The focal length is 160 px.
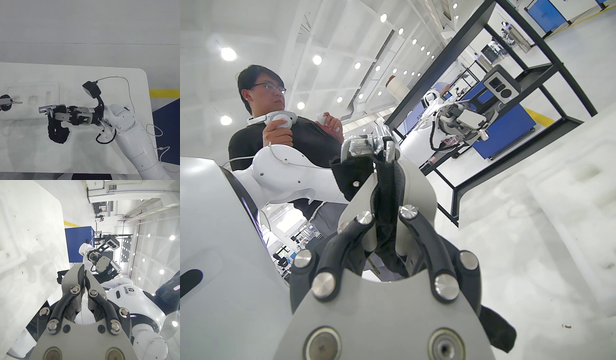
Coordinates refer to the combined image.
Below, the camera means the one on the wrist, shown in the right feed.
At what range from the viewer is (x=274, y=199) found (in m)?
0.34

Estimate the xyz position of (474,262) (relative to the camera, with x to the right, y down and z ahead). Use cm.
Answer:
(3.5, 3.7, 6.7)

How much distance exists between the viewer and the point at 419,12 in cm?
436.9

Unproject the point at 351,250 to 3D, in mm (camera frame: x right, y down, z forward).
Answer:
(-19, 35, 74)

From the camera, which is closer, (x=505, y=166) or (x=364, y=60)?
(x=505, y=166)

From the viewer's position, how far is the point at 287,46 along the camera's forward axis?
3287 mm

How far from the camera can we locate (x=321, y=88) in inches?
183.27

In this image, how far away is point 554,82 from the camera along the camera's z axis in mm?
1556

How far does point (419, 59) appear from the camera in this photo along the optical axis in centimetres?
510.1

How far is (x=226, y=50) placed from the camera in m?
2.46

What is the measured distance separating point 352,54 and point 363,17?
914mm

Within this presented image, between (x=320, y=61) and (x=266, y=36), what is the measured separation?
134.3 centimetres

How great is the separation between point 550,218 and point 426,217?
1.131ft

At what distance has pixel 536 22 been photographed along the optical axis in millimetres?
2276

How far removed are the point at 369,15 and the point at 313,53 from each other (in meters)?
1.81

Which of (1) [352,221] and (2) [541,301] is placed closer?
(1) [352,221]

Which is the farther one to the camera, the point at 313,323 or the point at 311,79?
the point at 311,79
